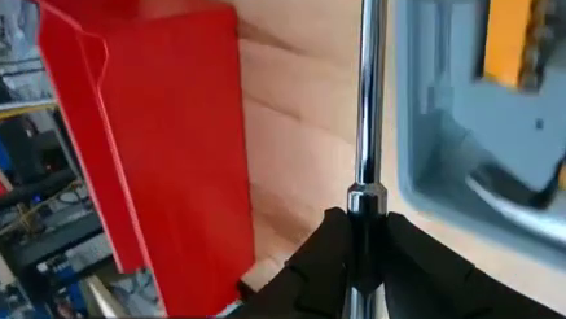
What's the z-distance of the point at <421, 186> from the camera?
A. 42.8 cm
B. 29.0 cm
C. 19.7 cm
C
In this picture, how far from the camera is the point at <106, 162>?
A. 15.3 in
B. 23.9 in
A
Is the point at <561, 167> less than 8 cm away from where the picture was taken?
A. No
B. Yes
A
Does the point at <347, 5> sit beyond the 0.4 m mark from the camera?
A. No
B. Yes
A
